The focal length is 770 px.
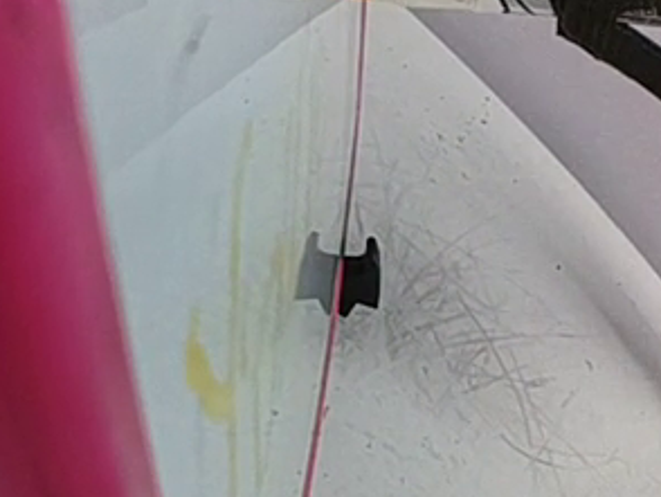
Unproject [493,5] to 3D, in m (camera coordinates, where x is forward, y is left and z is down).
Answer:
(0.207, -0.047, -0.068)

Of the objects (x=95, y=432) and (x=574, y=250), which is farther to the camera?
(x=574, y=250)

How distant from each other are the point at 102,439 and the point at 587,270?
54.4 centimetres

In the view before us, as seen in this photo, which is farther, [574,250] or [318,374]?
[574,250]

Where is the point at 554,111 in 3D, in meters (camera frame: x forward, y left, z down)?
(0.662, -0.202, -0.122)

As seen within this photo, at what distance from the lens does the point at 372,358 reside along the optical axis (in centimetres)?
33.9

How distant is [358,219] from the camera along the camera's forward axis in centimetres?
39.7

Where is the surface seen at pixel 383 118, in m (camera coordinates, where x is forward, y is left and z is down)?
(0.488, -0.035, -0.083)

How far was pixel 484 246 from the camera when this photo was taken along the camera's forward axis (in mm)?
468

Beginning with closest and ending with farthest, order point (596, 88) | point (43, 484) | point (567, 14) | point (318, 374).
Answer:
point (43, 484)
point (567, 14)
point (318, 374)
point (596, 88)

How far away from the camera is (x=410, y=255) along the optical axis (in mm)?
409

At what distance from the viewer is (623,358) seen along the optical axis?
20.08 inches

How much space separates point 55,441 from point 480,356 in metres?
0.362

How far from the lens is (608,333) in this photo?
1.683 ft

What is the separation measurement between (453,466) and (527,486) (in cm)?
5.4

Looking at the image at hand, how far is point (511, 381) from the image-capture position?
1.315ft

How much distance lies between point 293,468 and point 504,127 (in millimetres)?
416

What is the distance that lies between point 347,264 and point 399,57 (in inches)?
10.85

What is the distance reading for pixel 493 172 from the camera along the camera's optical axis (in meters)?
0.547

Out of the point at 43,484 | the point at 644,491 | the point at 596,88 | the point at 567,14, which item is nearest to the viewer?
the point at 43,484

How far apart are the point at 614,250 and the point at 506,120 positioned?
141mm

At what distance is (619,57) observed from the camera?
0.204 m

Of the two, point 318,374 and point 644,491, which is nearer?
point 318,374
